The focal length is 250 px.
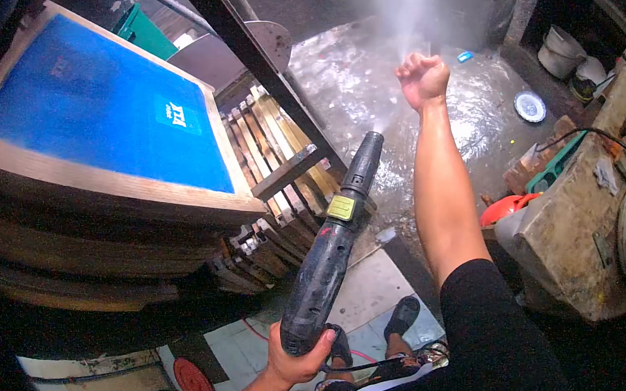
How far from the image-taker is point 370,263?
1.30 metres

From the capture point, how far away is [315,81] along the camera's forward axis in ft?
5.61

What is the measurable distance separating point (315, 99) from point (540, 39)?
1553 mm

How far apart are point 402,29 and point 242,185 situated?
1638 mm

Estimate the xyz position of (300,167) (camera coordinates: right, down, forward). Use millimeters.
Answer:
(-29, -62, 568)

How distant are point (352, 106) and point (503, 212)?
1.11m

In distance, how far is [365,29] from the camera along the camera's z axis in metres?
1.63

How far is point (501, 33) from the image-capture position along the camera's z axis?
3.200 feet

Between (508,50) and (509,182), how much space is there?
0.90m

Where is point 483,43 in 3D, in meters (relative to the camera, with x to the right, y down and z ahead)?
(1.056, -0.980, 1.128)

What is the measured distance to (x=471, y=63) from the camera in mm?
1248

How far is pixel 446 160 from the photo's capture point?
0.31m

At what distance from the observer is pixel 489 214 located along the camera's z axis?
919 millimetres

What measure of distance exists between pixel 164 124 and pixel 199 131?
103mm

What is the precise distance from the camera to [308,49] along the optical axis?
6.171 feet

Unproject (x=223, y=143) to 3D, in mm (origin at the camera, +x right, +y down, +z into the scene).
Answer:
(-221, -121, 581)

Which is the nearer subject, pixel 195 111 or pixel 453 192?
pixel 453 192

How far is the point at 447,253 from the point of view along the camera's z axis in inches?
10.24

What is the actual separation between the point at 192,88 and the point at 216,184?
34.4 centimetres
